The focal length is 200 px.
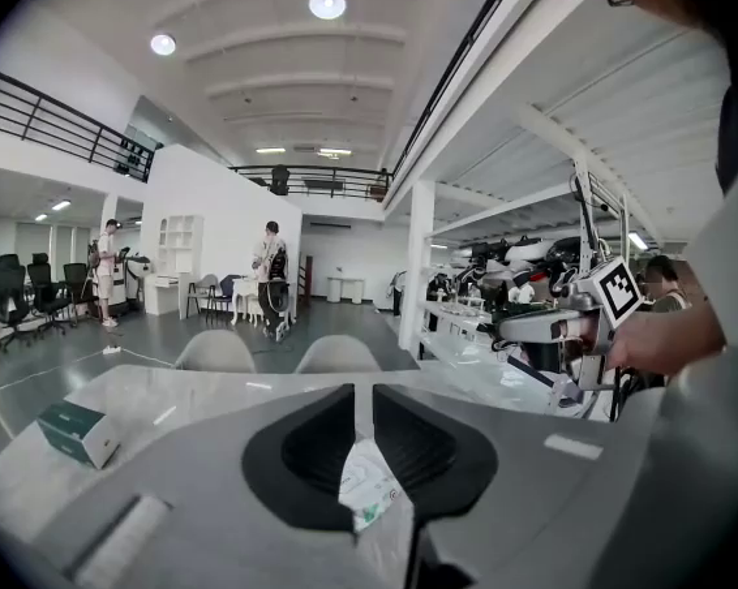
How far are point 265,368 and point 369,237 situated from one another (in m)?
4.584

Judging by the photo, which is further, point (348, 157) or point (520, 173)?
point (348, 157)

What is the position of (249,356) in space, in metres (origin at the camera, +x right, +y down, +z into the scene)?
(-0.483, 0.256, 0.708)

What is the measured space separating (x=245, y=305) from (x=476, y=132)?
167.20 inches

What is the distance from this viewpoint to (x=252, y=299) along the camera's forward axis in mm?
3325

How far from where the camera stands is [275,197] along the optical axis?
333.2 centimetres

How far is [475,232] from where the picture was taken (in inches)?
77.47

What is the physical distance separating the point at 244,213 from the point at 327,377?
12.879ft

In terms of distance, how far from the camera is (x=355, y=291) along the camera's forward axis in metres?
5.799

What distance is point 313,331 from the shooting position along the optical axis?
336.4cm

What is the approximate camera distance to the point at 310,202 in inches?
181.60

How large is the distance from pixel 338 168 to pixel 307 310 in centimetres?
391.1

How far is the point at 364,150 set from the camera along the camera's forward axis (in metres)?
6.386

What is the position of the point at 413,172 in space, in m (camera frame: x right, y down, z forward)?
(0.698, -1.859, 2.677)

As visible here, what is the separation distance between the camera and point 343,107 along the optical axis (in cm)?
455.3

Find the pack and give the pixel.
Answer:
(369, 485)

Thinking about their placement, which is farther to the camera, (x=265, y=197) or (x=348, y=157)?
(x=348, y=157)

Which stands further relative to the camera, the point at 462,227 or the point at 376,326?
the point at 376,326
